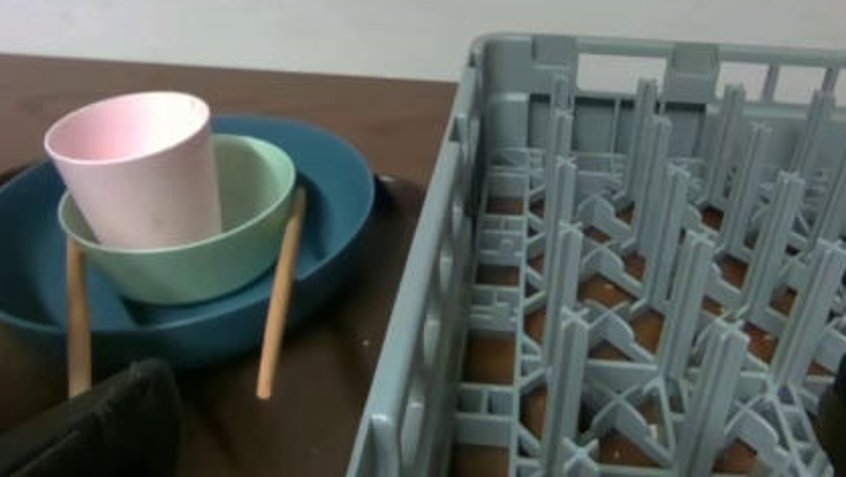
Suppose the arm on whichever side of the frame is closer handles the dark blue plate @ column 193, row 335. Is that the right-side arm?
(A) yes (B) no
B
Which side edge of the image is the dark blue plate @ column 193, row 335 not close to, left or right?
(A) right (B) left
A
